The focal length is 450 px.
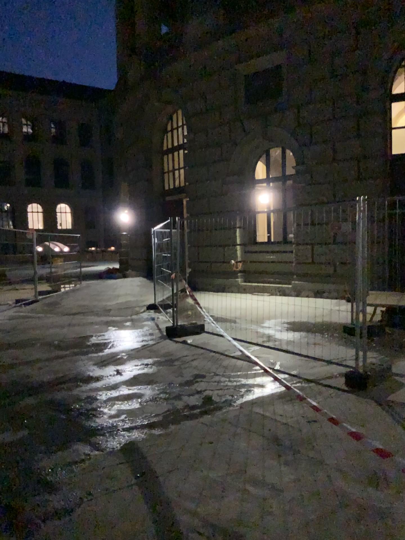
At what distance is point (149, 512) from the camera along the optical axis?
247 centimetres

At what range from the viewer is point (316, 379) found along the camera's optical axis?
4750mm

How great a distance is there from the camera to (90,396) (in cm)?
434

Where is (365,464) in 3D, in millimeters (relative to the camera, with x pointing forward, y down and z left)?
(2953, 1314, -1073)

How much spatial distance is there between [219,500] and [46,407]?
2.14 m

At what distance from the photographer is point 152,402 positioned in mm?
4180

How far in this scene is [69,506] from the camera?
8.28ft

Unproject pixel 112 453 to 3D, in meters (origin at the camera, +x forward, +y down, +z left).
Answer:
(3.16, 1.33, 0.63)

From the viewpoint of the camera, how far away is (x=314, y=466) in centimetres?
294

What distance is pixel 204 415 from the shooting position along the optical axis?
3873 mm

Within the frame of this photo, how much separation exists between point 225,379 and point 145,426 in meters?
1.41

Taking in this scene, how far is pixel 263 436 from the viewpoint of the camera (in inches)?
135

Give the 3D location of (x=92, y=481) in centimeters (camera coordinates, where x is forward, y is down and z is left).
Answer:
(279, 135, 68)

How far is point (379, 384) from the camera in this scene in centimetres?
452
